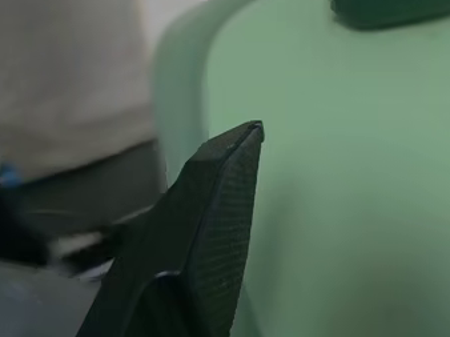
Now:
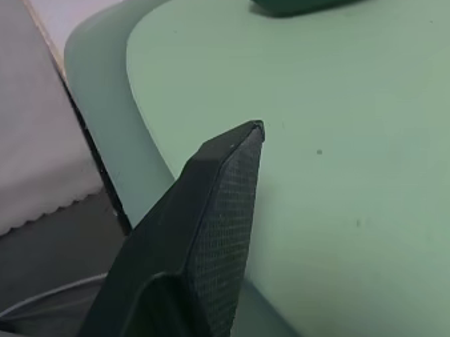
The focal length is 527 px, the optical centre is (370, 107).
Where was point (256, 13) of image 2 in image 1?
[337, 24]
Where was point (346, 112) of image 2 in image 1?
[402, 161]
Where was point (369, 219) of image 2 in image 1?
[398, 298]
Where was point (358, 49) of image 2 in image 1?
[431, 81]
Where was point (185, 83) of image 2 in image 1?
[255, 103]
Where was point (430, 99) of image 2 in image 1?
out of view
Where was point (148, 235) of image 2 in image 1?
on the gripper
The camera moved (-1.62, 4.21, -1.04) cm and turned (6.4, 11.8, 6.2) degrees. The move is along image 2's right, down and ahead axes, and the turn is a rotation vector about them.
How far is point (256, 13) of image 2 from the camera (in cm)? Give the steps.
Match in image 1: (337, 24)
Lens distortion: small
Corrected for the turn = (337, 24) rotated by (-6.4, -11.8, -6.2) degrees = (220, 92)
Parallax in y = 92 - 13 = 79 px
Pixels from centre = 92 - 107 = -15 px
Depth = (focal length × move down - pixels from centre × move ahead) / parallax = (527 × 4.21 - (-15) × (-1.04)) / 79 = (2218.67 - 15.6) / 79 = 2203.07 / 79 = 27.9 cm
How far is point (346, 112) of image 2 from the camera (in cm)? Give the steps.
Match in image 1: (402, 161)
Lens distortion: small
Corrected for the turn = (402, 161) rotated by (-6.4, -11.8, -6.2) degrees = (302, 224)
Parallax in y = 224 - 112 = 112 px
Pixels from centre = 224 - 107 = 117 px
Depth = (focal length × move down - pixels from centre × move ahead) / parallax = (527 × 4.21 - 117 × (-1.04)) / 112 = (2218.67 - (-121.68)) / 112 = 2340.35 / 112 = 20.9 cm
